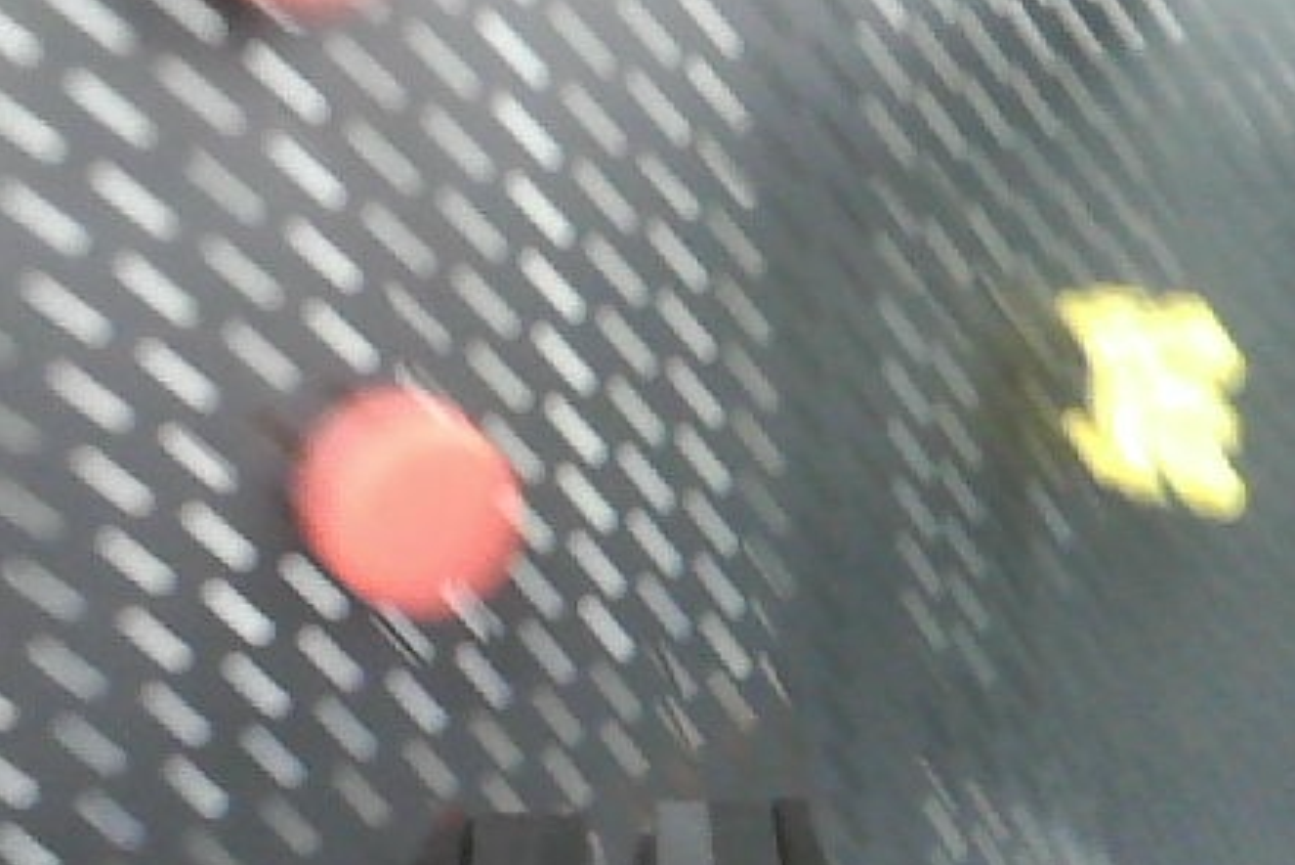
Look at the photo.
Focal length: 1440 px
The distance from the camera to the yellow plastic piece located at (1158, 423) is 36.0 cm.
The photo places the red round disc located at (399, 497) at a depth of 27.1 cm.
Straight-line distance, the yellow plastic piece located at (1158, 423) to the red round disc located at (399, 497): 19.8 cm.
